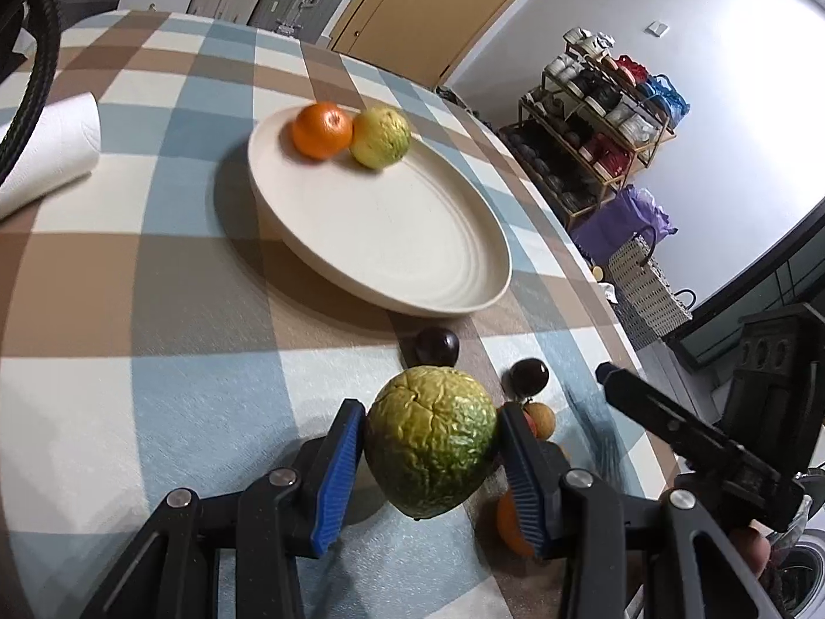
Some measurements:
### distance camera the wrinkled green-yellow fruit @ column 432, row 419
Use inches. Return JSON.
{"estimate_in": 4.1}

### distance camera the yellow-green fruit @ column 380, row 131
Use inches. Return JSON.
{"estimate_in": 11.0}

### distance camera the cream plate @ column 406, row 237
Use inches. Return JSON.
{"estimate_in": 11.6}

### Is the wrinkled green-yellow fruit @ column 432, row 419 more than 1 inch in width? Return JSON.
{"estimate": true}

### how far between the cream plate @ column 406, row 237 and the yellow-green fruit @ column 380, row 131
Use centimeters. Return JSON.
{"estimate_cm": 9.8}

